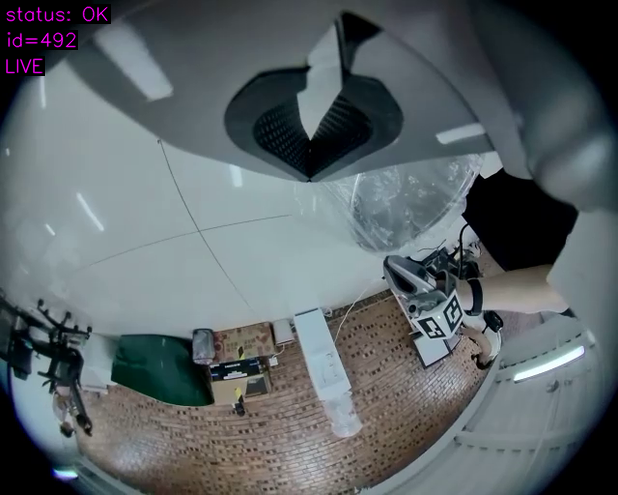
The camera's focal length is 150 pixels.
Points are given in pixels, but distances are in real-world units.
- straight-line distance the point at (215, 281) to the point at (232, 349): 96.2 cm
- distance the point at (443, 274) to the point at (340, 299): 140.0 cm
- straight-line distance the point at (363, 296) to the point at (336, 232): 151.1 cm
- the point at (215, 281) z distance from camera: 61.9 cm
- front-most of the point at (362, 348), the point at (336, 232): the point at (336, 232)
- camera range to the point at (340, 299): 153.6 cm
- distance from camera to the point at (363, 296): 183.7 cm
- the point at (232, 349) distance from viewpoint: 112.5 cm
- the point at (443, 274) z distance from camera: 22.1 cm
